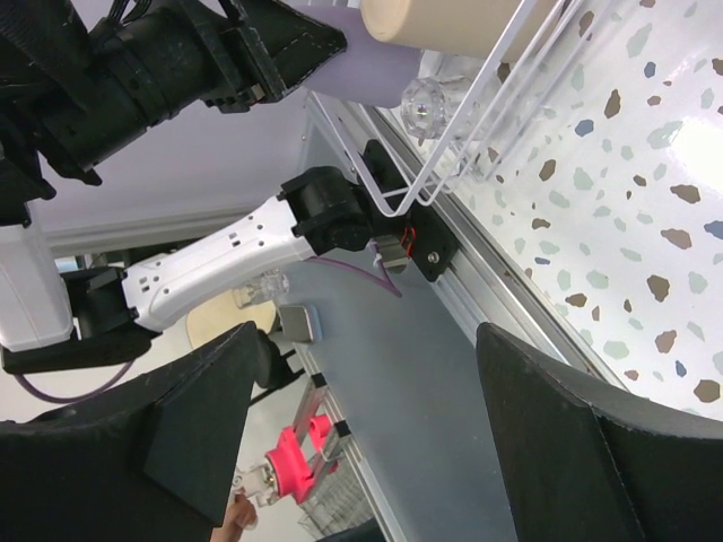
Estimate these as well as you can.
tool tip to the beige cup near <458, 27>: 24.0 centimetres.
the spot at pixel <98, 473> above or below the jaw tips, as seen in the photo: Below.
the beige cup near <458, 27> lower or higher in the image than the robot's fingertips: Higher.
